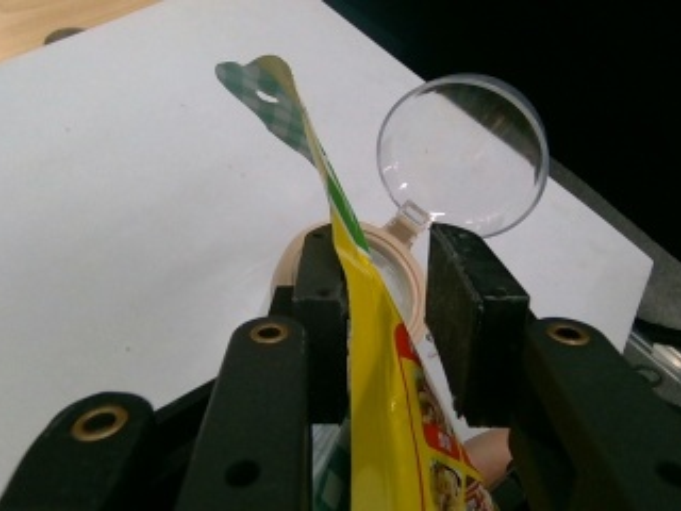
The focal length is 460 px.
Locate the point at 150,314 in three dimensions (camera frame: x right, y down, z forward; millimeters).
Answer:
(-116, 36, 282)

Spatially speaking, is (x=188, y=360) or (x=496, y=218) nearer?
(x=496, y=218)

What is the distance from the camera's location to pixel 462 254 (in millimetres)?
93

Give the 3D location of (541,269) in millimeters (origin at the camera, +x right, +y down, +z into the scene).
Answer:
(174, 12, 397)

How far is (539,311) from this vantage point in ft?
1.227

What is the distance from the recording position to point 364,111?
0.425 metres

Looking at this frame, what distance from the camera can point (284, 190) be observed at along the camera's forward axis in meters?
0.356

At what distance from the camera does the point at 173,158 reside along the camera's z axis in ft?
1.116

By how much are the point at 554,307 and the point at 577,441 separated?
0.357m

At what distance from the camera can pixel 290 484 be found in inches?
1.90

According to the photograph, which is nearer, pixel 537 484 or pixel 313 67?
pixel 537 484

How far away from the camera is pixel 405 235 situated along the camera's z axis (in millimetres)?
249

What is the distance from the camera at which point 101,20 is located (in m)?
0.410

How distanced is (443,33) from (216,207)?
0.678 m

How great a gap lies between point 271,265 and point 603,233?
32.6cm

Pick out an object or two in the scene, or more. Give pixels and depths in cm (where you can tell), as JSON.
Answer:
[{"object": "beige container", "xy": [392, 265], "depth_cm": 25.0}, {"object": "bag", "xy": [371, 352]}]

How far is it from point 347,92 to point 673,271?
1384mm

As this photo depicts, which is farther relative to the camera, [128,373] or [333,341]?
[128,373]
